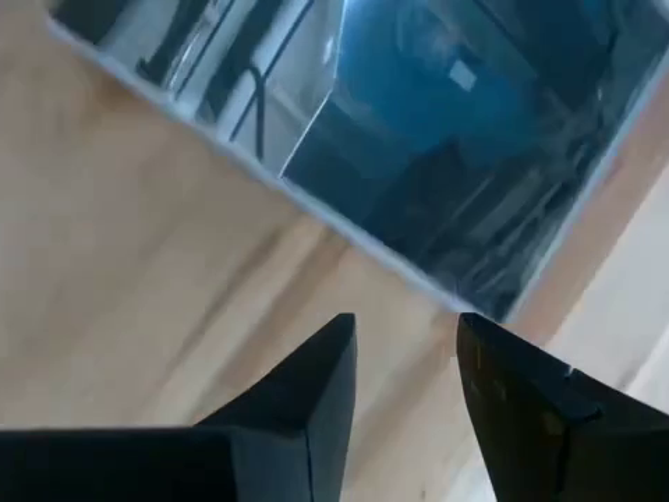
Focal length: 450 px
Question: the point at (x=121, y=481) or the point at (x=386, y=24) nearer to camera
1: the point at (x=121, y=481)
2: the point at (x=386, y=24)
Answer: 1: the point at (x=121, y=481)

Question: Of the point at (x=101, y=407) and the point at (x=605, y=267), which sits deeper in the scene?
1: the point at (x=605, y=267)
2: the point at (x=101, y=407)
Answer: 1: the point at (x=605, y=267)

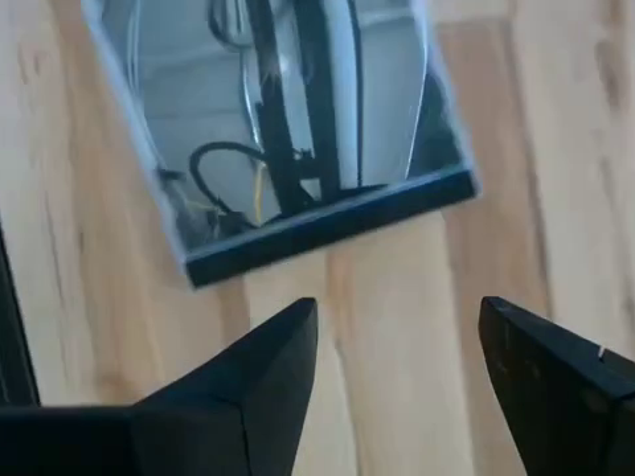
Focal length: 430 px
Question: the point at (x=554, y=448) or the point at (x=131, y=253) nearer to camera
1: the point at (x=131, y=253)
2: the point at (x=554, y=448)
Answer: 2: the point at (x=554, y=448)

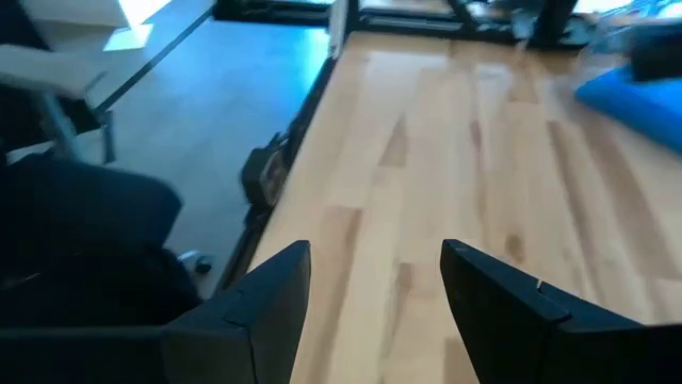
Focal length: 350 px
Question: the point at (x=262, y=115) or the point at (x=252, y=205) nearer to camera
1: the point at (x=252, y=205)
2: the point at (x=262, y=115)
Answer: 1: the point at (x=252, y=205)

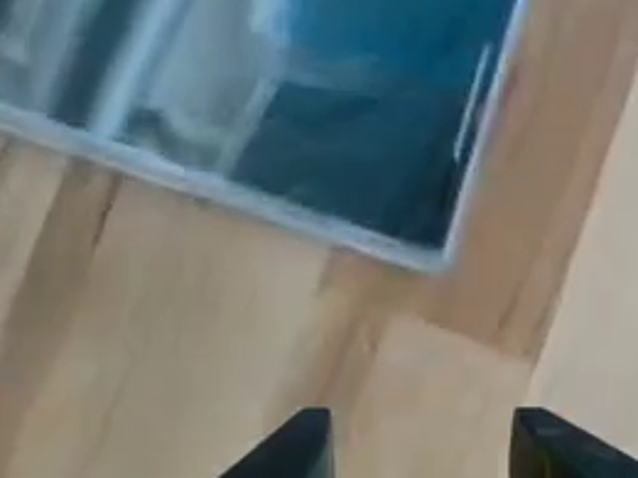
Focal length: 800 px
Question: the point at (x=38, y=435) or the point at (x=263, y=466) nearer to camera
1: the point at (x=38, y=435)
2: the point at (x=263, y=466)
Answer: 2: the point at (x=263, y=466)

